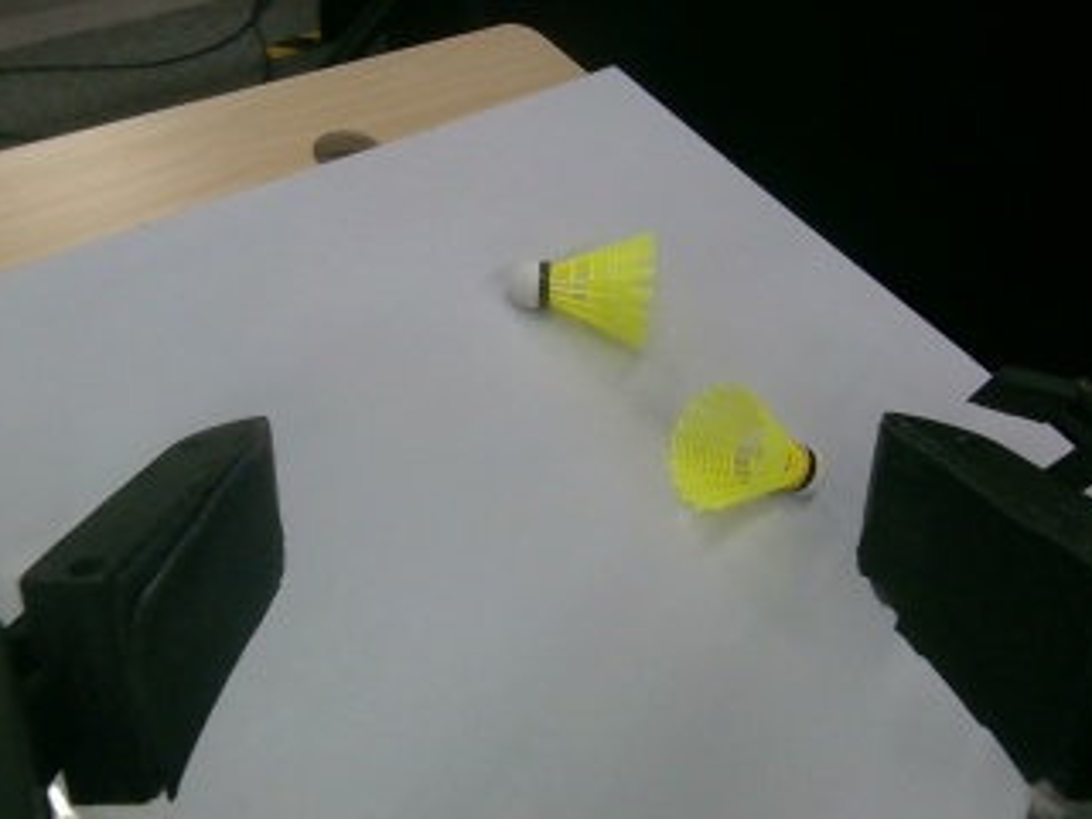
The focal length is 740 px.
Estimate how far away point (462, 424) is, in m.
0.38
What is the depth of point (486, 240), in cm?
45.3
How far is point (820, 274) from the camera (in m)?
0.52
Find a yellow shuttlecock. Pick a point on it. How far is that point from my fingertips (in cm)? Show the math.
Where the fingertips would meet: pixel (562, 458), depth ≈ 11.4 cm
Yellow shuttlecock: pixel (735, 458), depth ≈ 39.3 cm
Ahead = object depth − fingertip depth = 39.3 − 11.4 = 27.9 cm
Right of the fingertips ≈ 11.5 cm
Down from the fingertips ≈ 1.9 cm
Distance = √(ahead² + right² + down²) = √(27.9² + 11.5² + 1.9²) = 30.2 cm
